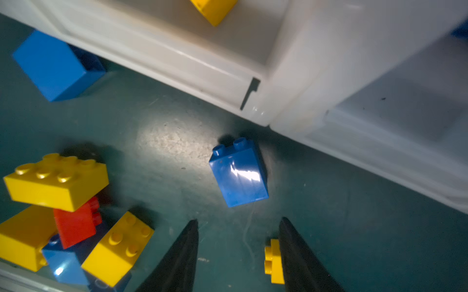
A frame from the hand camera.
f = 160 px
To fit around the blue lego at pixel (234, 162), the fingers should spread 3.2 cm.
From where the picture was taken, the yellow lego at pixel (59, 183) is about 11.3 cm away.
